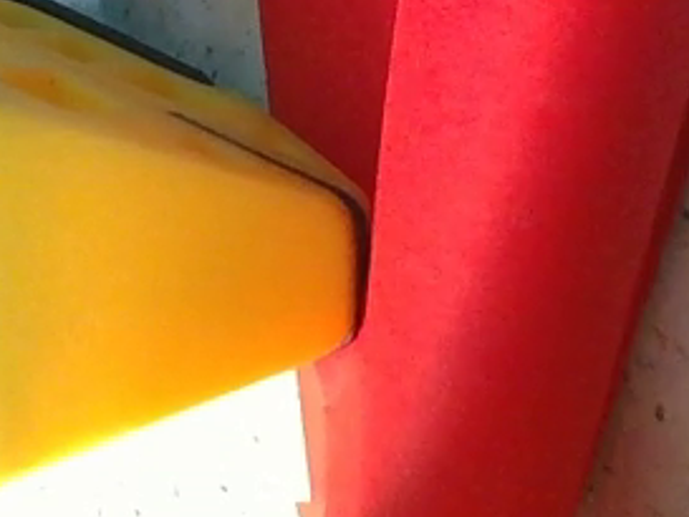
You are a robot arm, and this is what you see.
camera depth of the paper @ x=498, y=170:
7 centimetres.
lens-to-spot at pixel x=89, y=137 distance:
8 centimetres.
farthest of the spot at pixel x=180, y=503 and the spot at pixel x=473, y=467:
The spot at pixel x=180, y=503.
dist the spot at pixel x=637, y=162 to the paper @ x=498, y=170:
1 centimetre.
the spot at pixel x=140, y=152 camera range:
8 centimetres.
